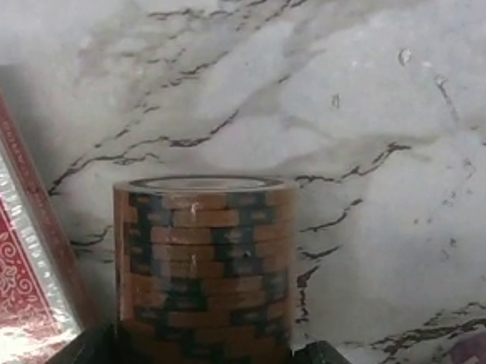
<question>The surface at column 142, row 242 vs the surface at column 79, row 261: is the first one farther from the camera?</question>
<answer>No.</answer>
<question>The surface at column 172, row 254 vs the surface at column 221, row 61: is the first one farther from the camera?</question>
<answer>No.</answer>
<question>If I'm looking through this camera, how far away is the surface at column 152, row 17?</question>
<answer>Approx. 0.159 metres.</answer>
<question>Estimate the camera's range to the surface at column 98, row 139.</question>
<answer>Approx. 0.162 metres.</answer>
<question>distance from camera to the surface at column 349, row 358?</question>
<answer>Approx. 0.168 metres.</answer>
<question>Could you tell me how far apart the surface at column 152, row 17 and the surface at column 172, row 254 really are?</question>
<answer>Approx. 0.062 metres.</answer>
